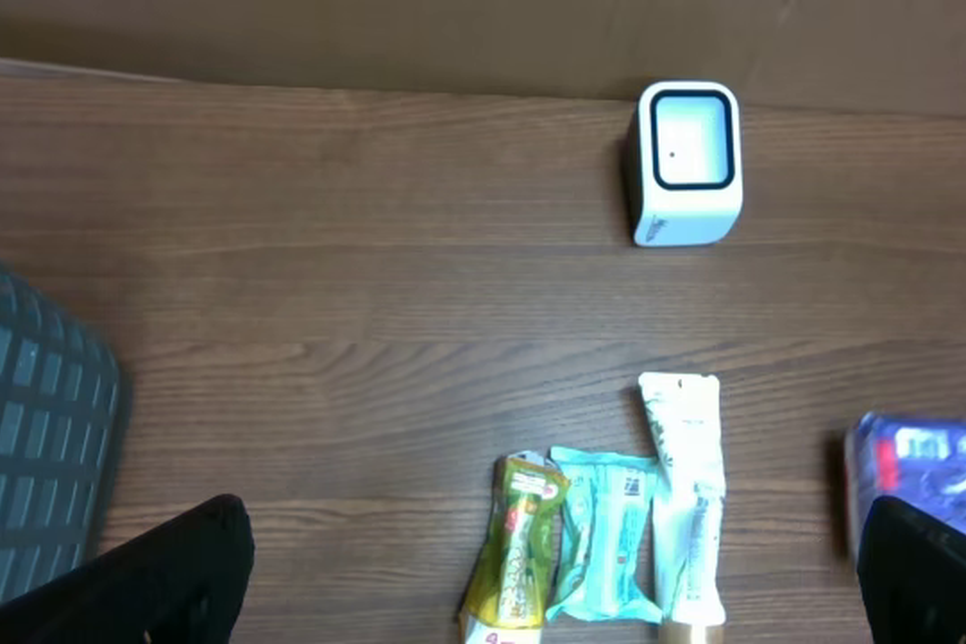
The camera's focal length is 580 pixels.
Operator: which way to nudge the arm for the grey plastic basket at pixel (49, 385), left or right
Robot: left
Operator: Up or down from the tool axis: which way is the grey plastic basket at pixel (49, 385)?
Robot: down
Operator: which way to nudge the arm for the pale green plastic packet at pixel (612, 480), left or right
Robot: right
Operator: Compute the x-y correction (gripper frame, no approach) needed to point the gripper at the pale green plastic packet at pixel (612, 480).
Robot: right by 5.1 centimetres, down by 23.1 centimetres
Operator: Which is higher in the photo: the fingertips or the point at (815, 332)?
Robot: the point at (815, 332)
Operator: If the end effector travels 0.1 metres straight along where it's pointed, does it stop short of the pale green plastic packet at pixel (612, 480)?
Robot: yes
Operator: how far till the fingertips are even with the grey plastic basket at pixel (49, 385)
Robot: 21.2 centimetres
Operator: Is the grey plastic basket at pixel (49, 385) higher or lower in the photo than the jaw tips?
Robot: higher
